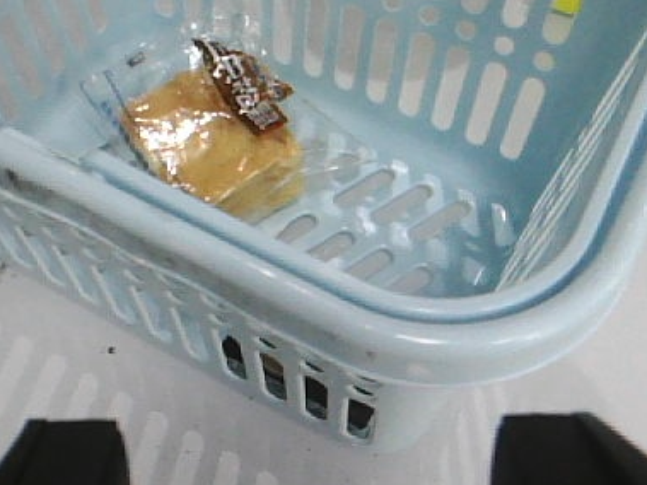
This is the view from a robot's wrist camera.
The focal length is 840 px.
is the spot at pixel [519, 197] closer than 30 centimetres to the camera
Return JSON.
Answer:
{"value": false}
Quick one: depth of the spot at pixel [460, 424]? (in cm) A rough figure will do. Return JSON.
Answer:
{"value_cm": 39}
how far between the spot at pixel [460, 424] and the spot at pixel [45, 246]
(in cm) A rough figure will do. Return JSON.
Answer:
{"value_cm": 20}
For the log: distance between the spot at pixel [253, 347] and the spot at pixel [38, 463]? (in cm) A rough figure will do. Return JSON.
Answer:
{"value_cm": 22}
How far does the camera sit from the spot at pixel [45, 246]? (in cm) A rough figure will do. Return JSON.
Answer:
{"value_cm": 35}
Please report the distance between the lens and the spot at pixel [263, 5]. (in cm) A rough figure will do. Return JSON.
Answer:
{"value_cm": 44}
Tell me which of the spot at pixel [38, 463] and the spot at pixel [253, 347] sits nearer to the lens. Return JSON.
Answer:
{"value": "spot at pixel [38, 463]"}
